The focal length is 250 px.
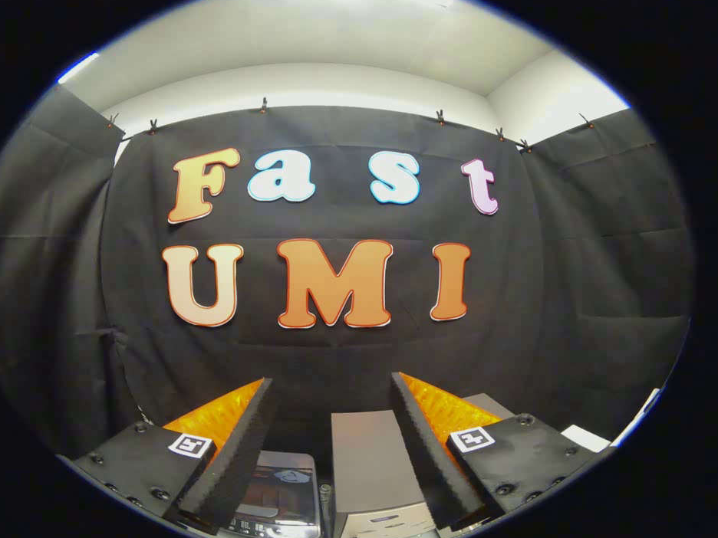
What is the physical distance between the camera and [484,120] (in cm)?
108.0

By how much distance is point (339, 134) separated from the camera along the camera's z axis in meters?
0.819

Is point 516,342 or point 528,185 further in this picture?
point 528,185

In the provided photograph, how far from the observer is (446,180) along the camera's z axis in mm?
880

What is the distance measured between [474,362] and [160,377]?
4.167 ft

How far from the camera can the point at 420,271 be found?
2.686 feet

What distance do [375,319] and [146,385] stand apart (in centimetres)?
97.1

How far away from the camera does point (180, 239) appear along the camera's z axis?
681 millimetres

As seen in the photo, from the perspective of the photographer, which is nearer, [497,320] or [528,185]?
[497,320]

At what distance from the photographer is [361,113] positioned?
85.4 cm

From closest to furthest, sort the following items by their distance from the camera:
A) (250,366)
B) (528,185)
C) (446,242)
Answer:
(250,366)
(446,242)
(528,185)

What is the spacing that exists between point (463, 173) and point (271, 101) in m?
0.941

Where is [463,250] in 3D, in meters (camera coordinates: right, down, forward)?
(0.389, -0.077, 0.856)

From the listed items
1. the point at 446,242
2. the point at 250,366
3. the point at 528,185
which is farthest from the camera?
the point at 528,185

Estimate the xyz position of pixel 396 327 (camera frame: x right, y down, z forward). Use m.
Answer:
(0.129, 0.221, 0.791)

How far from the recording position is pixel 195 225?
0.693 m

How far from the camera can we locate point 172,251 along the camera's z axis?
66.8cm

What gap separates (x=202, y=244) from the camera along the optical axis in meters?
0.693

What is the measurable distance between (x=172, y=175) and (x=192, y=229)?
1.002 ft

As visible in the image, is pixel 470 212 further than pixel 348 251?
Yes

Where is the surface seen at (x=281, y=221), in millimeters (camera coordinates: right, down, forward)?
(-242, -177, 746)

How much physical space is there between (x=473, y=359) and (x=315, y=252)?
76.3 centimetres

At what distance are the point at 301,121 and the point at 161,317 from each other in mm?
1021
